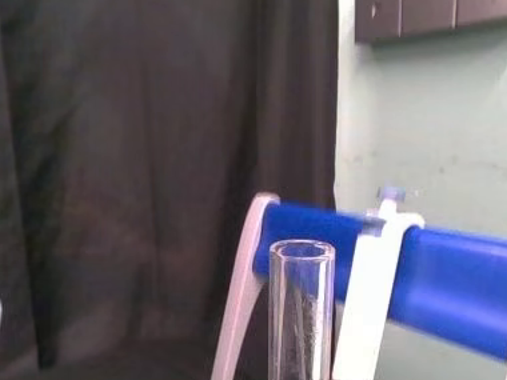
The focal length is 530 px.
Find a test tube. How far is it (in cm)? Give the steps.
Position in the image: (307, 268)
Opposite edges: (268, 373), (328, 373)
Size in the image = 328 - 268 = 60 px
Actual size ≈ 1.6 cm
Depth = focal length · actual size / size in the image = 530 · 1.6 / 60 = 14.1 cm
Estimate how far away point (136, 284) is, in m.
0.82
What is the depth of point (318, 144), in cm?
87.2
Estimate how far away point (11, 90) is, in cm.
65.2
